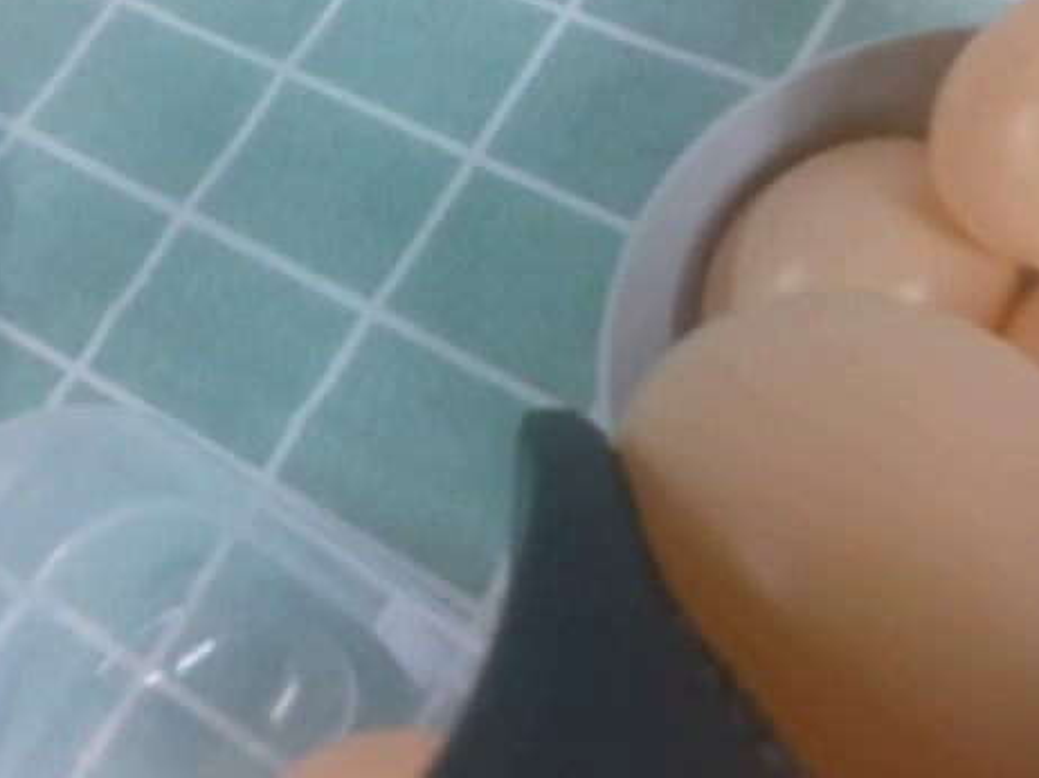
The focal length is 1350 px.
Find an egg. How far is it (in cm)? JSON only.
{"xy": [995, 136], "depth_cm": 18.3}
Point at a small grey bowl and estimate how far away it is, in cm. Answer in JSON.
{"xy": [873, 91], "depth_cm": 21.8}
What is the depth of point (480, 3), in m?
0.287
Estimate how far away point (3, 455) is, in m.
0.259
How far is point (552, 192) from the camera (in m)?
0.264
